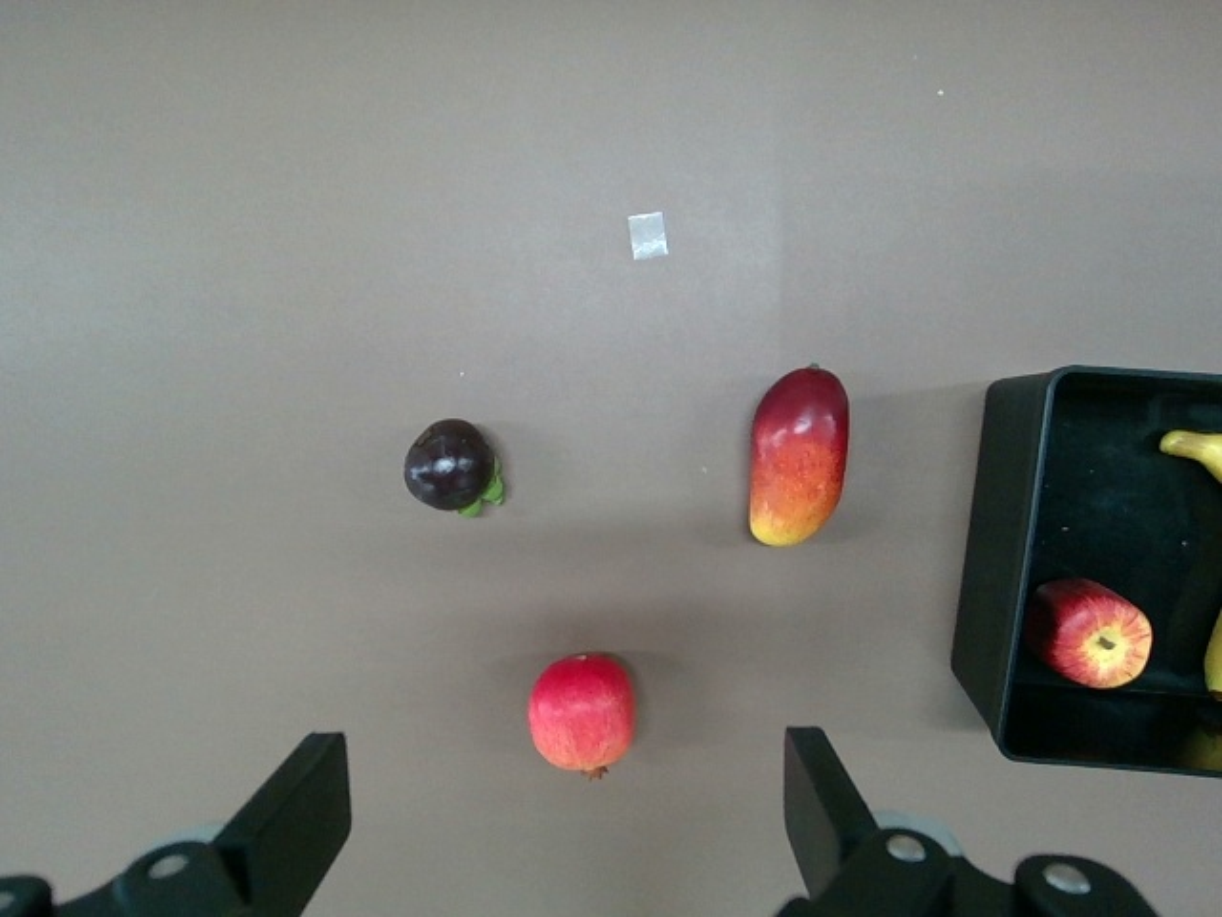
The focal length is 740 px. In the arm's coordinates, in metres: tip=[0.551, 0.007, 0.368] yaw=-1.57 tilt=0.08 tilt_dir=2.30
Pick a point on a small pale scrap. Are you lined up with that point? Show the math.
Small pale scrap: pixel (646, 228)
Spot straight below the gripper: (635, 478)
Gap right in the picture ≈ 0.011 m
Gap up in the picture ≈ 0.174 m
Picture right, in the arm's axes = (cos(yaw), sin(yaw)) = (cos(-1.57), sin(-1.57)) = (0.001, -1.000)
Picture up, in the arm's axes = (-sin(yaw), cos(yaw)) = (1.000, 0.001)
Move = gap right · picture right + gap up · picture up = 0.011 · (0.001, -1.000) + 0.174 · (1.000, 0.001) = (0.174, -0.011) m
Target = tip + move = (0.551, 0.007) + (0.174, -0.011) = (0.725, -0.004) m
Length of the move = √(0.174² + (-0.011)²) = 0.174 m
Lined up (within 0.02 m)? 0.174 ≥ 0.02, so no
